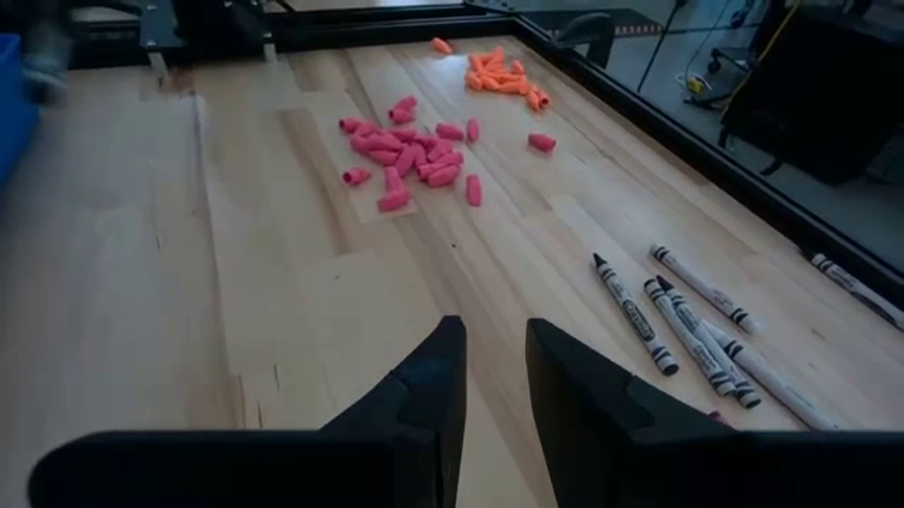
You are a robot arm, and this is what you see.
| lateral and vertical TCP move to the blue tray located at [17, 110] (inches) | 13.3 left, 1.5 up |
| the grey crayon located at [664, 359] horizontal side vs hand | right |
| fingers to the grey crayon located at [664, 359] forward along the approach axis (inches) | 4.6 |
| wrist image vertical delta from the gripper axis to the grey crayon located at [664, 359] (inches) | 3.2 down |
